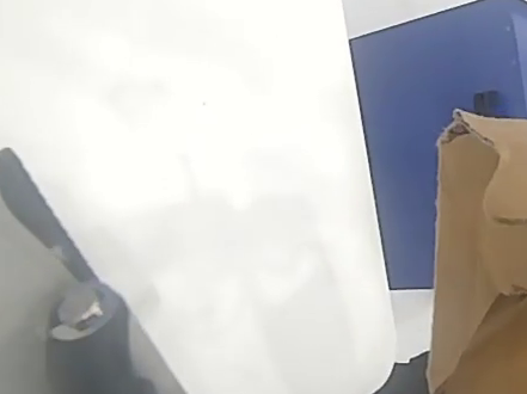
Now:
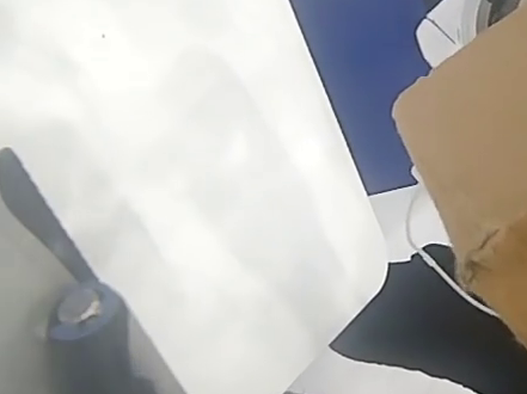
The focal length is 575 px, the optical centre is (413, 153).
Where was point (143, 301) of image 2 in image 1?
[172, 350]
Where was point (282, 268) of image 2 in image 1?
[298, 345]
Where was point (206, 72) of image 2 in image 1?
[273, 150]
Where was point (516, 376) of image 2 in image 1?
out of view
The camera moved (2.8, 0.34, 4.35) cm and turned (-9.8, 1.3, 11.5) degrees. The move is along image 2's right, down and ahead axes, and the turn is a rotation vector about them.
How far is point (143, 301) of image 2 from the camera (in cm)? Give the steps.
Same point in image 1: (172, 350)
Lens distortion: small
With the camera's turn undone = (172, 350) rotated by (9.8, -1.3, -11.5) degrees = (202, 290)
Disparity in x = 202 - 143 = 59 px
Pixels from centre = 202 - 413 = -211 px
Depth = (focal length · move right - pixels from centre · move ahead) / disparity = (575 · 2.8 - (-211) · 4.35) / 59 = (1610 - (-917.85)) / 59 = 2527.85 / 59 = 42.8 cm
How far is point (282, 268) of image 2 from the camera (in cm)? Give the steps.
Same point in image 1: (298, 345)
Lens distortion: small
With the camera's turn undone = (298, 345) rotated by (9.8, -1.3, -11.5) degrees = (319, 261)
Disparity in x = 319 - 282 = 37 px
Pixels from centre = 319 - 413 = -94 px
Depth = (focal length · move right - pixels from centre · move ahead) / disparity = (575 · 2.8 - (-94) · 4.35) / 37 = (1610 - (-408.9)) / 37 = 2018.9 / 37 = 54.6 cm
